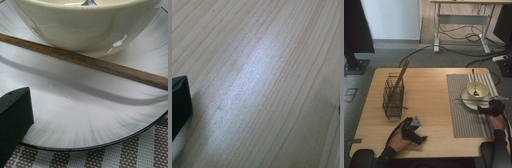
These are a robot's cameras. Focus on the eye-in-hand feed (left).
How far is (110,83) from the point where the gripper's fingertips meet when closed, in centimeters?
1.8

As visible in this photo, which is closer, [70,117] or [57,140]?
[57,140]

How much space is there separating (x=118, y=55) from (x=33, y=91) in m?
0.082

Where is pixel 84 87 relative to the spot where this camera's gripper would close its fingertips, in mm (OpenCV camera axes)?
(-14, -4, 15)

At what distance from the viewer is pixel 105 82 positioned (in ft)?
0.417

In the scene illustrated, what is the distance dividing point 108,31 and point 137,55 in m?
0.064

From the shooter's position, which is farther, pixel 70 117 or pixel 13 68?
pixel 13 68

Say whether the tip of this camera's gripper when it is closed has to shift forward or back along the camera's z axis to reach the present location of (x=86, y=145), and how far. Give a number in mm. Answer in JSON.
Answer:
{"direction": "back", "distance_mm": 30}

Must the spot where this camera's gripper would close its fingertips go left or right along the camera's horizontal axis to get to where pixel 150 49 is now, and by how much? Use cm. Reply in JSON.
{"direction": "right", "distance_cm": 4.8}

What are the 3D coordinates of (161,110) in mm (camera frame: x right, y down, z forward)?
(48, 16, 90)

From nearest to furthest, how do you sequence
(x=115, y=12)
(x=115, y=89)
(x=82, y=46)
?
(x=115, y=12)
(x=82, y=46)
(x=115, y=89)

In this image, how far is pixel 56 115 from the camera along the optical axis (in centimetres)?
11.3

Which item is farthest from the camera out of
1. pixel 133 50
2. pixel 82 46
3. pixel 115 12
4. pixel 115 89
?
pixel 133 50

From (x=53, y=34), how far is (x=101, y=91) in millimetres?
56

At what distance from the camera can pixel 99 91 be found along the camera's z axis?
12.3 cm

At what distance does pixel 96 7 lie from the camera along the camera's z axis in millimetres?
71

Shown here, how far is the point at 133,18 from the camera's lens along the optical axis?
8.3 cm

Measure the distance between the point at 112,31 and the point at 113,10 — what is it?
0.056ft

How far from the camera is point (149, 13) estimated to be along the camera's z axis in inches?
3.48

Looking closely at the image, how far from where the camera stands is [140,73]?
86 millimetres

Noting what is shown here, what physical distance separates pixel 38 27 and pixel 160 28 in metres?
0.111

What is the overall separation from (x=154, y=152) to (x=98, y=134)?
0.148 ft

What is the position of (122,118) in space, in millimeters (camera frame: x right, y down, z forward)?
(27, 24, 104)

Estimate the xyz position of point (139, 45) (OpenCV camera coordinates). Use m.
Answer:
(0.054, -0.038, 0.146)

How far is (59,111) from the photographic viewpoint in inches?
4.54

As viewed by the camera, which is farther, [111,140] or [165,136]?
[165,136]

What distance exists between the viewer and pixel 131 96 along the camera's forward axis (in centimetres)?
11.7
